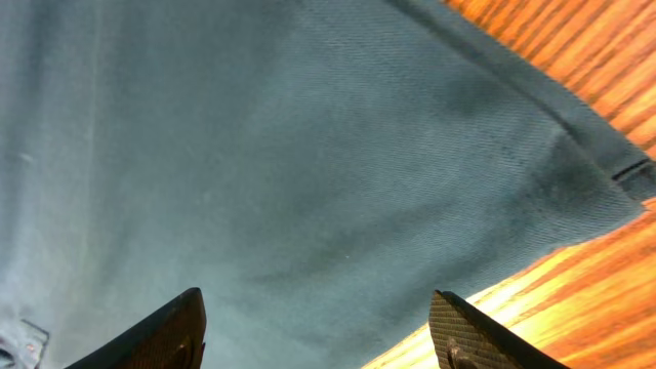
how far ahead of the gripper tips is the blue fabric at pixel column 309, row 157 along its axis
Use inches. 3.0 in
